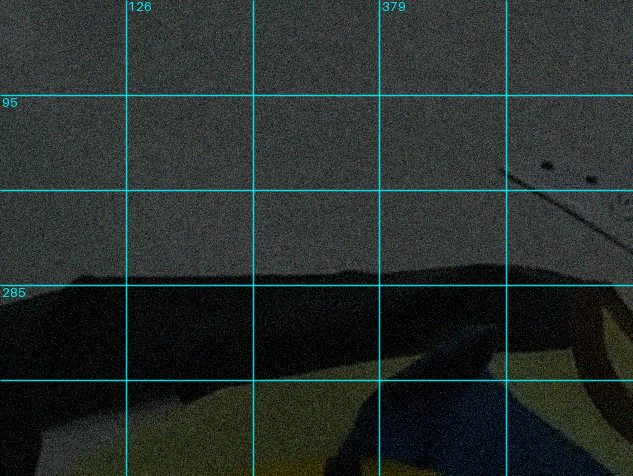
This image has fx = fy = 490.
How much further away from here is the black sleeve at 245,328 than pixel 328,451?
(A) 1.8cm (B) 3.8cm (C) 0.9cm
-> B
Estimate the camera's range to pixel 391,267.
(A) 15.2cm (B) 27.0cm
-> B
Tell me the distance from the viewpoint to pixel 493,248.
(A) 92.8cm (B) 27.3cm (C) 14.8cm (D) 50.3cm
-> B
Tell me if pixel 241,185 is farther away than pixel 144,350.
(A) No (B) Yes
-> B
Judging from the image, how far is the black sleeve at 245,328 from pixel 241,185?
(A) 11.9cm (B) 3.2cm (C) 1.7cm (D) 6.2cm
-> A
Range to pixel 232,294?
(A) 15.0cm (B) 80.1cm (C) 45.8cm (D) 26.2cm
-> D
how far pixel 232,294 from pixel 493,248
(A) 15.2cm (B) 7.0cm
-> A
